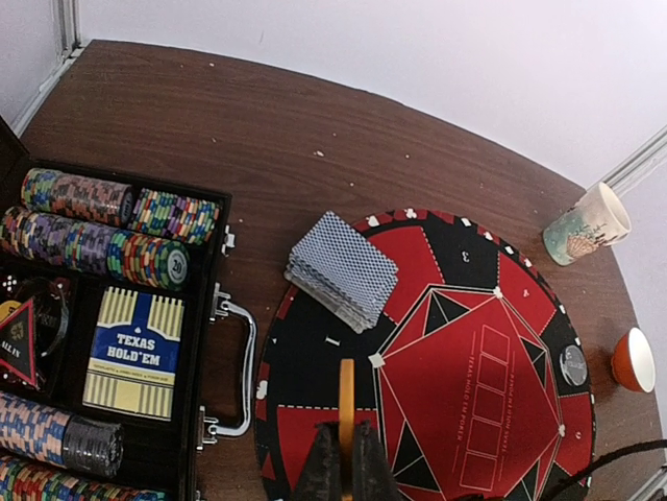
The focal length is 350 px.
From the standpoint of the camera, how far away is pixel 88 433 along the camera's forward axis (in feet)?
0.536

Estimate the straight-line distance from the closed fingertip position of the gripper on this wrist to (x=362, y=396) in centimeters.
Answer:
20.9

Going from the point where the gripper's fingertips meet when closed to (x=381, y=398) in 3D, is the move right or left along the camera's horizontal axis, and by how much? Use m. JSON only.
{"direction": "right", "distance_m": 0.033}

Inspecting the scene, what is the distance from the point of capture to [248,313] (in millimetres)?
274

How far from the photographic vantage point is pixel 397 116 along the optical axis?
526 mm

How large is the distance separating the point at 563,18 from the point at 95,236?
0.676 meters

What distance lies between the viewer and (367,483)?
0.063 metres

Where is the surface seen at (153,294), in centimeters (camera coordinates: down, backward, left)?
(2.5, -24.2, 14.6)

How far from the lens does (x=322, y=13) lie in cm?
41.1

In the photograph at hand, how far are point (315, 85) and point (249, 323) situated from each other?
0.378 metres

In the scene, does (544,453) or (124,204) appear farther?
(544,453)

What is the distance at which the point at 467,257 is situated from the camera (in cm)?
42.8

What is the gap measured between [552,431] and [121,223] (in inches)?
20.59

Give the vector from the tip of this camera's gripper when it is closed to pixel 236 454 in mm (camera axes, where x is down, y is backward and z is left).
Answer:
(94, -138, 83)

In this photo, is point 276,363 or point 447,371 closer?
point 276,363

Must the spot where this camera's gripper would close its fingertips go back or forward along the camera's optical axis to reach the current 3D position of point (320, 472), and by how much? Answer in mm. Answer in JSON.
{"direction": "back", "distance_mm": 26}

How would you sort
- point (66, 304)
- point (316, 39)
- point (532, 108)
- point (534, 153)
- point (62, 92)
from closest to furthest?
1. point (66, 304)
2. point (62, 92)
3. point (316, 39)
4. point (532, 108)
5. point (534, 153)

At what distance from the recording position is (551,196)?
2.095 ft

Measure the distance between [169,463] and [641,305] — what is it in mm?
947

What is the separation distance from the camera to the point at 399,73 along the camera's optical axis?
1.669 feet

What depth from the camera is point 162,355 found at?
0.223 meters

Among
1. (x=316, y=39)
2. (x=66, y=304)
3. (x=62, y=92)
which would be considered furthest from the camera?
(x=316, y=39)

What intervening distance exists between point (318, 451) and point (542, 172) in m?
0.781

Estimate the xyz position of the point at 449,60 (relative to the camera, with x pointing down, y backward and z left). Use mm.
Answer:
(-325, -484, -170)

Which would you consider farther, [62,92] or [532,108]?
[532,108]

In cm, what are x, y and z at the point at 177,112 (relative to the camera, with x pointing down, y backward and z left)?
(-17.8, -35.9, 19.7)

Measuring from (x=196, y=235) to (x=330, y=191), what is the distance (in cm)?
17.2
